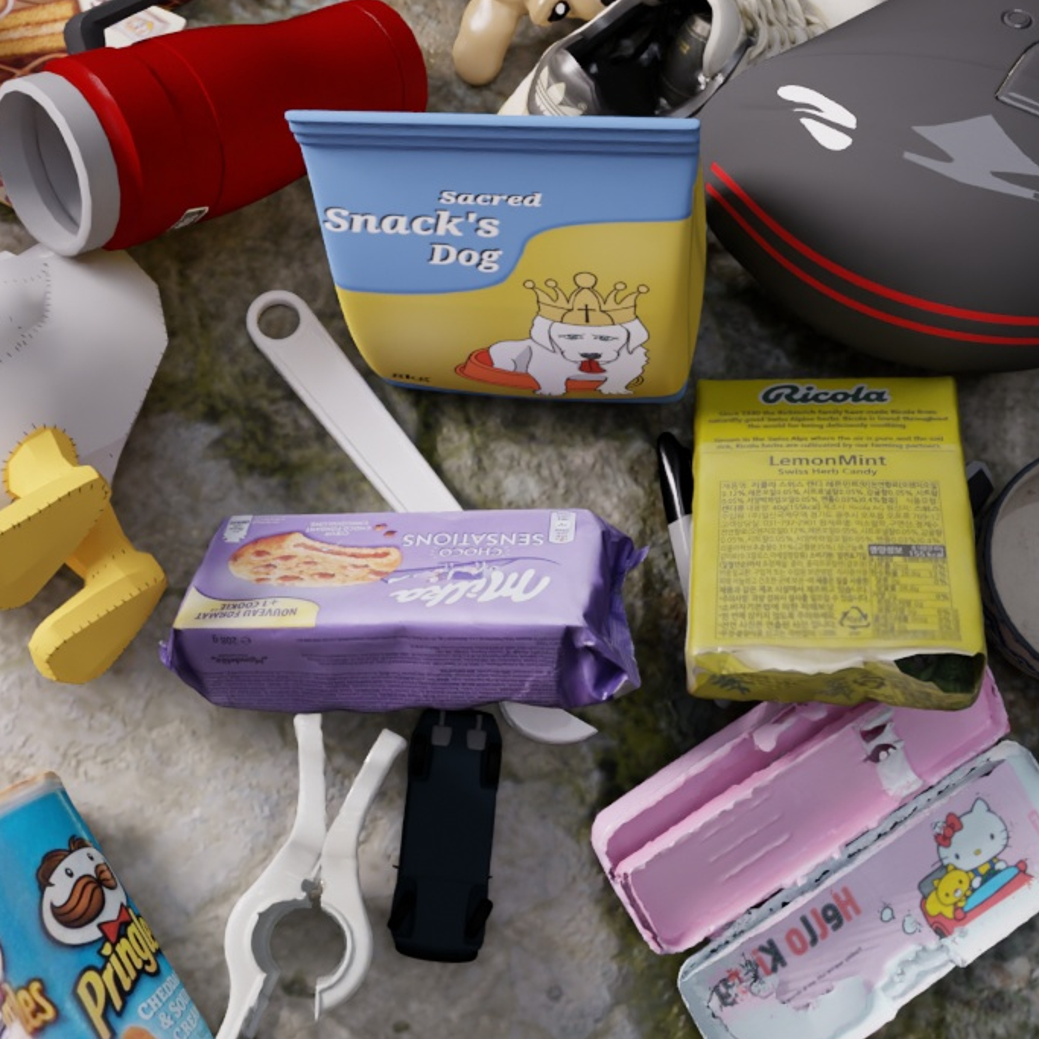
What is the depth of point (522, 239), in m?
0.550
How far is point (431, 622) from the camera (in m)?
0.586
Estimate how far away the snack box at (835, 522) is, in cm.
61.8
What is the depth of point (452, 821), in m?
0.617
